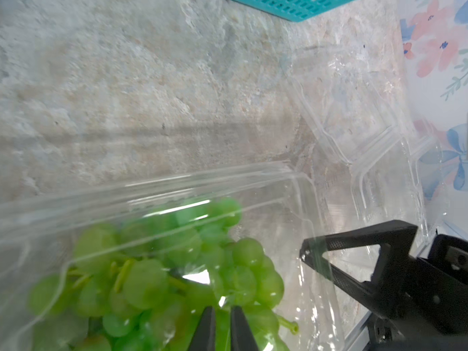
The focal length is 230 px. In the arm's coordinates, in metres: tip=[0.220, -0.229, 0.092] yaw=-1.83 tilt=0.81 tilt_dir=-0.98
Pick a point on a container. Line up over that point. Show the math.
Container: pixel (16, 243)
Where the gripper would land: (159, 274)
Offset right in the picture ≈ -0.078 m
Offset up in the picture ≈ 0.027 m
Picture right, in the arm's axes = (cos(yaw), sin(yaw)) = (cos(-1.83), sin(-1.83)) = (-0.256, -0.967)
Picture up, in the arm's axes = (-sin(yaw), cos(yaw)) = (0.967, -0.256)
Move = offset right · picture right + offset up · picture up = -0.078 · (-0.256, -0.967) + 0.027 · (0.967, -0.256) = (0.046, 0.069) m
Goal = tip + move = (0.220, -0.229) + (0.046, 0.069) = (0.266, -0.160) m
Distance to move = √(0.046² + 0.069²) = 0.083 m
Lined up before the move (within 0.02 m)? 0.083 ≥ 0.02, so no
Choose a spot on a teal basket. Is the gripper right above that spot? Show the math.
Teal basket: pixel (296, 1)
Where the gripper would land: (159, 274)
Offset right in the picture ≈ 0.116 m
Offset up in the picture ≈ 0.233 m
Picture right, in the arm's axes = (cos(yaw), sin(yaw)) = (cos(-1.83), sin(-1.83)) = (-0.256, -0.967)
Picture up, in the arm's axes = (-sin(yaw), cos(yaw)) = (0.967, -0.256)
Move = offset right · picture right + offset up · picture up = 0.116 · (-0.256, -0.967) + 0.233 · (0.967, -0.256) = (0.196, -0.172) m
Goal = tip + move = (0.220, -0.229) + (0.196, -0.172) = (0.416, -0.401) m
Distance to move = √(0.196² + (-0.172)²) = 0.261 m
Lined up (within 0.02 m)? 0.261 ≥ 0.02, so no
